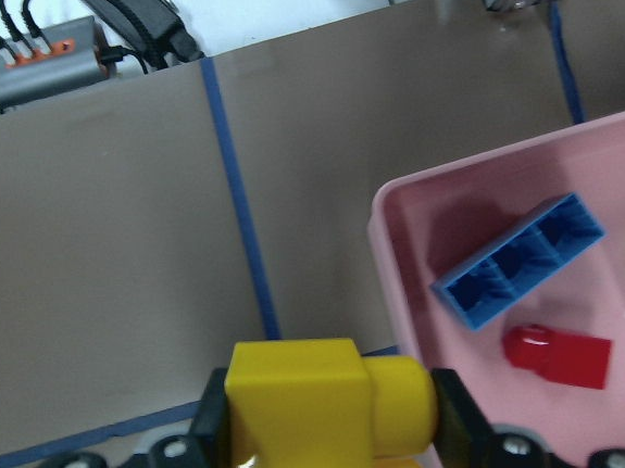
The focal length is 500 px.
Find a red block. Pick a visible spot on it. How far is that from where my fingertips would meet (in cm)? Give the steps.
Where the fingertips would meet: at (338, 390), depth ≈ 16.0 cm
Red block: at (569, 358), depth ≈ 31.7 cm
Ahead = object depth - fingertip depth = 31.7 - 16.0 = 15.7 cm
Right of the fingertips ≈ 15.7 cm
Down from the fingertips ≈ 3.7 cm
Straight-line distance = √(ahead² + right² + down²) = √(15.7² + 15.7² + 3.7²) = 22.5 cm
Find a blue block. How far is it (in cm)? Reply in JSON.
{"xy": [484, 286], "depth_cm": 31.8}
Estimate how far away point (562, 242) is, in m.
0.32
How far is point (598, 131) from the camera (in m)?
0.28
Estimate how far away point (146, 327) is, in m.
0.35
